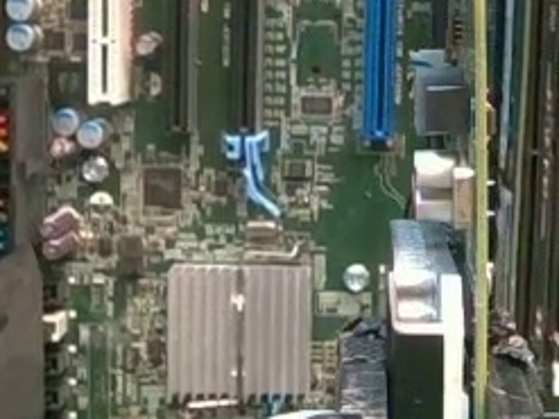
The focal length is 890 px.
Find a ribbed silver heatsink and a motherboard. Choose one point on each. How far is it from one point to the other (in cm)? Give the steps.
Ribbed silver heatsink: at (236, 331), depth ≈ 28.0 cm
Motherboard: at (324, 80), depth ≈ 27.9 cm
Offset across the image ≈ 8.4 cm
Depth offset = 28.0 − 27.9 = 0.1 cm
Straight-line distance = √(offset across the image² + depth offset²) = √(8.4² + 0.1²) = 8.4 cm
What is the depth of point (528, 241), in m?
0.282
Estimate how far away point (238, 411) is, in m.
0.284
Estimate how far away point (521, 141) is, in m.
0.255
